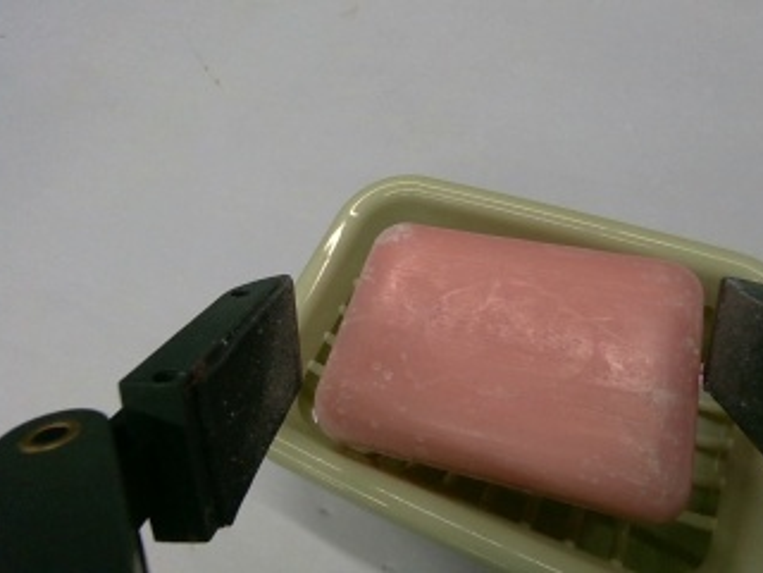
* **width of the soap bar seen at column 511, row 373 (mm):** 51
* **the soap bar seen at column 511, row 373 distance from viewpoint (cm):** 10
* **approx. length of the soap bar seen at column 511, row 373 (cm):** 7
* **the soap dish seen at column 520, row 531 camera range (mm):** 103
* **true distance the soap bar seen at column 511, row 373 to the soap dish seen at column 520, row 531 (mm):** 31
